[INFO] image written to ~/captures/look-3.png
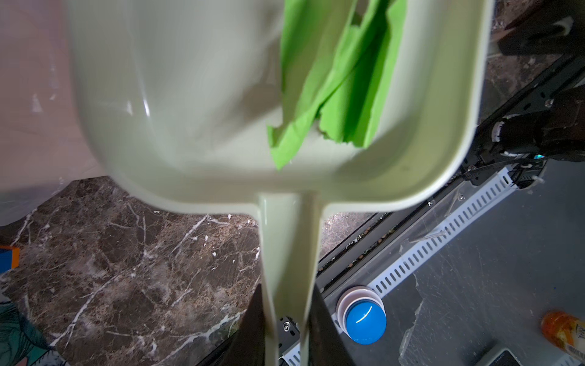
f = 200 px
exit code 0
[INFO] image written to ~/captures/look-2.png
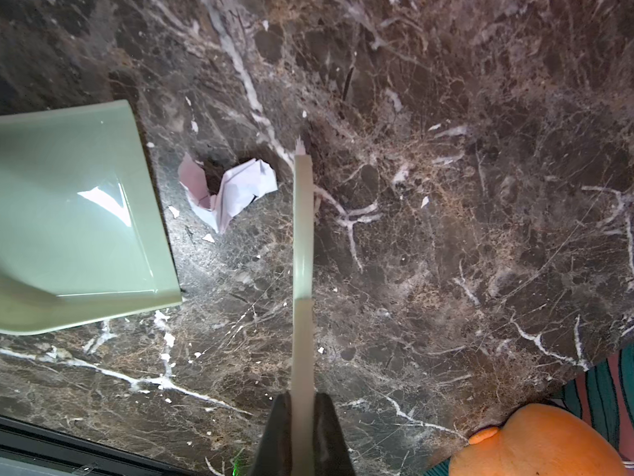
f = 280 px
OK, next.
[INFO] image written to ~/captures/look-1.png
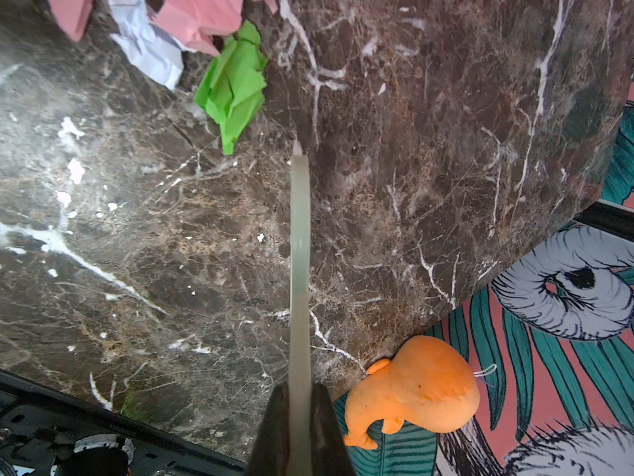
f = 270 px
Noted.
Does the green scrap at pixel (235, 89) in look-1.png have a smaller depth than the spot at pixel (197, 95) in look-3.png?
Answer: No
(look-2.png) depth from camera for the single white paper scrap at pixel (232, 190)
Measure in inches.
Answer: 6.9 inches
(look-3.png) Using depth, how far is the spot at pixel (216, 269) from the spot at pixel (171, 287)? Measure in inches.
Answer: 3.4 inches
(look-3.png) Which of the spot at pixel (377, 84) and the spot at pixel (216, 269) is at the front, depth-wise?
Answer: The spot at pixel (377, 84)
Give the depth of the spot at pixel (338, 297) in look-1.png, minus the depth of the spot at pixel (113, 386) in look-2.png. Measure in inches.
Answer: 3.4 inches
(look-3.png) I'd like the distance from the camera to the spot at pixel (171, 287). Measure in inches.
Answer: 14.6 inches
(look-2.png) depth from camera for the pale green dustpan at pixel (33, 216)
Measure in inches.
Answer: 6.6 inches
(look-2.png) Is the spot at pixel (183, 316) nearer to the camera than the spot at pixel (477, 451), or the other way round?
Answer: The spot at pixel (183, 316)
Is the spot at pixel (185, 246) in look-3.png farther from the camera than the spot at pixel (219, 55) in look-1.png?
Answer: Yes
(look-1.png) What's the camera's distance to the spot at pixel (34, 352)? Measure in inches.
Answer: 7.8 inches
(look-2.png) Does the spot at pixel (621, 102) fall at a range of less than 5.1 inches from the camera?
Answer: No
